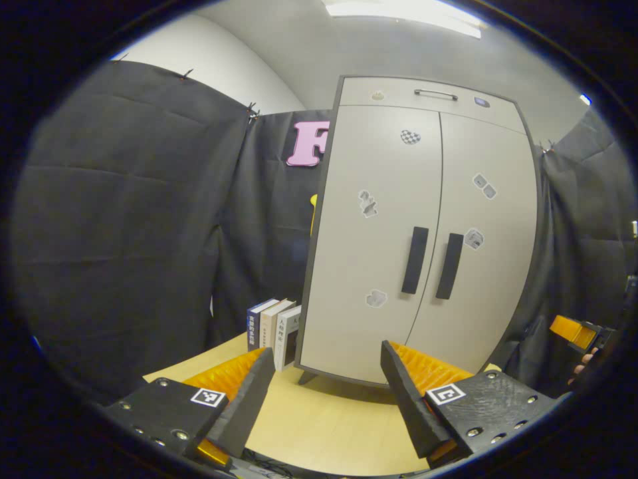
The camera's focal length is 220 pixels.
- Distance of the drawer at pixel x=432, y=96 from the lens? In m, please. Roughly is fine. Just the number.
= 0.38
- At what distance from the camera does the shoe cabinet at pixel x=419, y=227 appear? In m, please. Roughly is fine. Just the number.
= 0.38
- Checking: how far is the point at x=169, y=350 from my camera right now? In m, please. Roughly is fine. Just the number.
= 0.76
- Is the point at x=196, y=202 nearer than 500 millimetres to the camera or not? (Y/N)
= N
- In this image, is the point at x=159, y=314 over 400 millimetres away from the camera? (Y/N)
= Y
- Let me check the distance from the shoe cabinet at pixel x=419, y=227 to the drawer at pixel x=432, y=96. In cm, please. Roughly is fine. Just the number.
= 42
